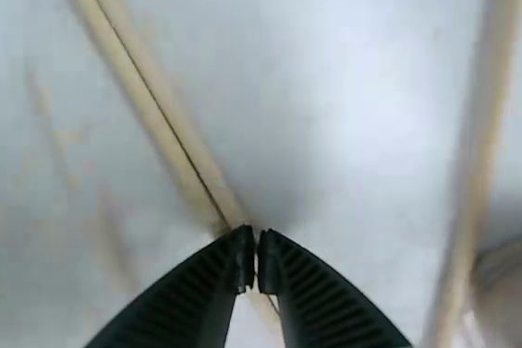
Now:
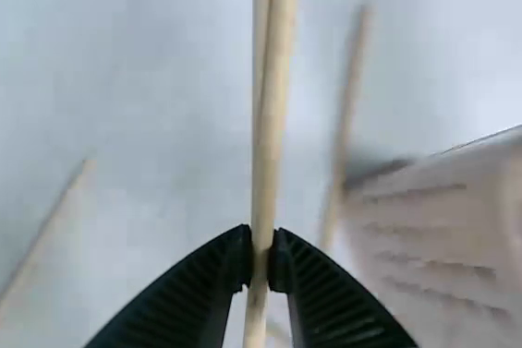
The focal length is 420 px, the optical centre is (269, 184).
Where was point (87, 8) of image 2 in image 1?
out of view
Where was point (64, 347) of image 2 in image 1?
out of view
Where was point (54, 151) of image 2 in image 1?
out of view
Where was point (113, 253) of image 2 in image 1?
out of view
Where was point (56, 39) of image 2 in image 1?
out of view
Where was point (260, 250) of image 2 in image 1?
moved
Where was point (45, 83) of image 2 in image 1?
out of view
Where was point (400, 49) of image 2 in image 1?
out of view
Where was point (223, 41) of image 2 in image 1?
out of view
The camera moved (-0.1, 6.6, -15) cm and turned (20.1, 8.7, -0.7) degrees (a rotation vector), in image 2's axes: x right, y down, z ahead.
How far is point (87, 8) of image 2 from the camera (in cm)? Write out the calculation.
In image 1: out of view, so can't triangulate
Estimated depth ≈ 25.6 cm
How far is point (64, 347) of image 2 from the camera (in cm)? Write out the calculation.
In image 1: out of view, so can't triangulate
Estimated depth ≈ 23.6 cm
